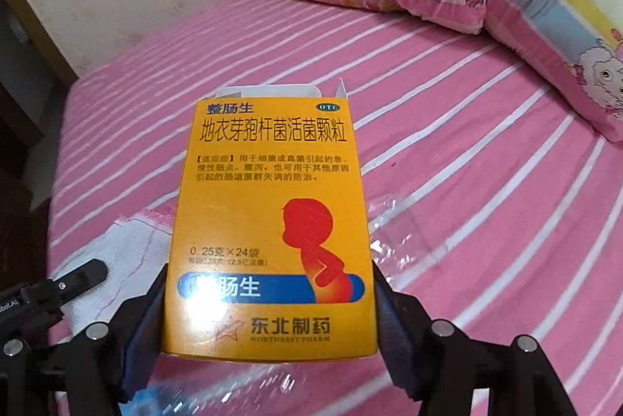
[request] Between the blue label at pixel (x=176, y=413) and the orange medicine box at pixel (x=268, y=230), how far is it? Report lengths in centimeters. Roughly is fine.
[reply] 24
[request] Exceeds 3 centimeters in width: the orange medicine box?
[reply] Yes.
